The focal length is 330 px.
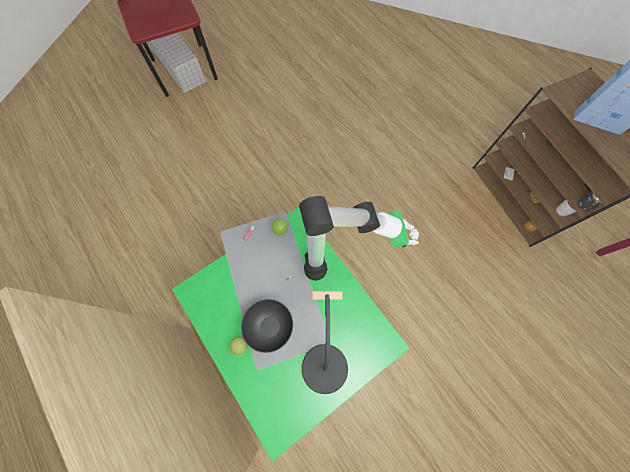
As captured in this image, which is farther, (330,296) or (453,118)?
(453,118)

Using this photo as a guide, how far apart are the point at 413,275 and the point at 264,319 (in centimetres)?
107.1

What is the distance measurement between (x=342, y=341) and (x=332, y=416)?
29.13 inches

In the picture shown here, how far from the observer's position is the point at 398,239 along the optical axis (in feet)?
3.541

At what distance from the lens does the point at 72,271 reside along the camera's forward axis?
194.4 cm

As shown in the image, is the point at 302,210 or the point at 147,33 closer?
the point at 302,210

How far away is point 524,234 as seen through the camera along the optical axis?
2.040 metres

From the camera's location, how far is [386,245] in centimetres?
201.5

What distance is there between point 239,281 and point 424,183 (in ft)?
4.797

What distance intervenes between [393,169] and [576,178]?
98.9 centimetres

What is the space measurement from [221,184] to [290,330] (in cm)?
131.8

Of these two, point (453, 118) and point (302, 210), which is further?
point (453, 118)

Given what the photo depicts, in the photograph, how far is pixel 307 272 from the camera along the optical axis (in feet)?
4.091

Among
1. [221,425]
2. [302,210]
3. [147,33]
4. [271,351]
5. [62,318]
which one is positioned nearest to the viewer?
[302,210]

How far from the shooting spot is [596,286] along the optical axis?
1936 millimetres

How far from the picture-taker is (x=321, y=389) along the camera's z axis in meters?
1.123

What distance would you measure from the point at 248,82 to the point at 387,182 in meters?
1.306

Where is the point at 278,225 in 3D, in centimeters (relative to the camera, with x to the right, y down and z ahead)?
(-14.5, -4.2, 128.5)

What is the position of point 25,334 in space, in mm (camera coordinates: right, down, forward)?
(-623, 213, 700)

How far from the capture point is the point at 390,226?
3.389ft

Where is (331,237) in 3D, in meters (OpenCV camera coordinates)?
(0.101, 0.007, 2.032)

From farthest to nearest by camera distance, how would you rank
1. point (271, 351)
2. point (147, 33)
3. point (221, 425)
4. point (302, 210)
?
point (147, 33) > point (221, 425) > point (271, 351) > point (302, 210)

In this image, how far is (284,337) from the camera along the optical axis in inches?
46.25
